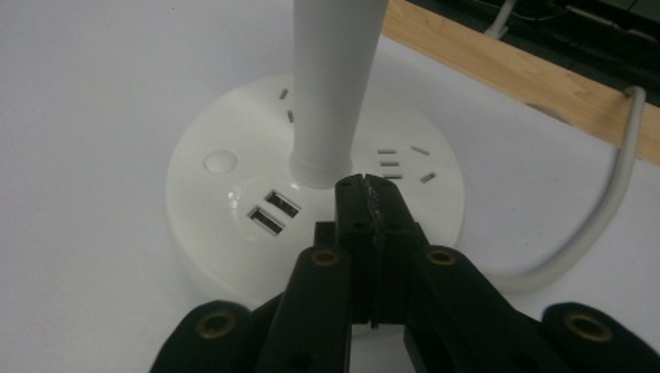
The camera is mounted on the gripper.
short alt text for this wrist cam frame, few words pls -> Black gripper over a white round power hub
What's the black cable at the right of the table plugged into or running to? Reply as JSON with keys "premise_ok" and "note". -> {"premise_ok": false, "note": "The cable on the right is white or light grey, not black; it runs from the round base over the wooden table edge, and its far end can't be made out."}
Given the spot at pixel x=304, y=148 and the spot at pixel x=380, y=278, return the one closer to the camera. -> the spot at pixel x=380, y=278
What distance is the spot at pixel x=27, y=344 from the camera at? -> 0.115 metres
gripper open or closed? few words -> Closed, fingertips together
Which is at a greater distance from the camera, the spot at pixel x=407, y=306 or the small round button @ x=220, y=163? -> the small round button @ x=220, y=163
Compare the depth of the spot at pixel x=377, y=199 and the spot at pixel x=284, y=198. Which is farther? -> the spot at pixel x=284, y=198
